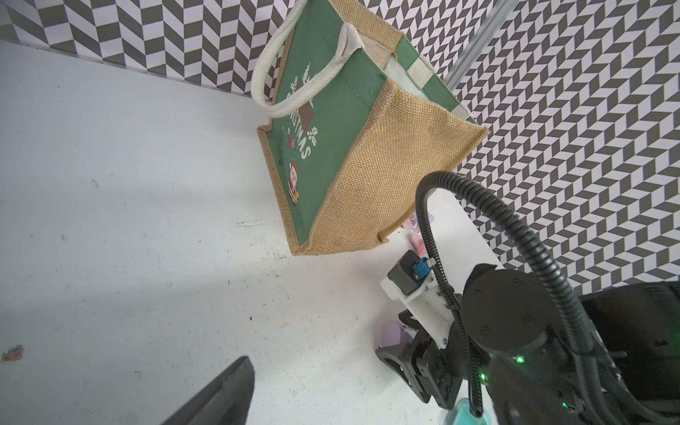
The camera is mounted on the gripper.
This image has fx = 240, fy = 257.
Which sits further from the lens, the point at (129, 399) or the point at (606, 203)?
It's the point at (606, 203).

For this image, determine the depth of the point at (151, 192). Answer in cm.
27.6 cm, roughly.

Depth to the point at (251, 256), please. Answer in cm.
Maybe 29.5 cm.

